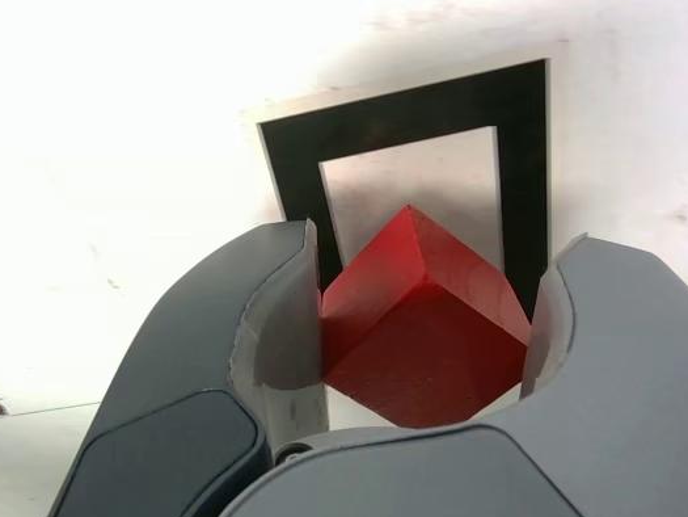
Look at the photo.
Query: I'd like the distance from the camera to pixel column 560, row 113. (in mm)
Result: 179 millimetres.
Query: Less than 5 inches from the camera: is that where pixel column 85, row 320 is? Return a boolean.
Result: False
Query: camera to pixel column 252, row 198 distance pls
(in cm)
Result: 19.0 centimetres.
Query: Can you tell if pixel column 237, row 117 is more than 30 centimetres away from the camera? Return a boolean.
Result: False
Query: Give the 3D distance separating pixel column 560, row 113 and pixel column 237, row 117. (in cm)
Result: 11.0 centimetres.
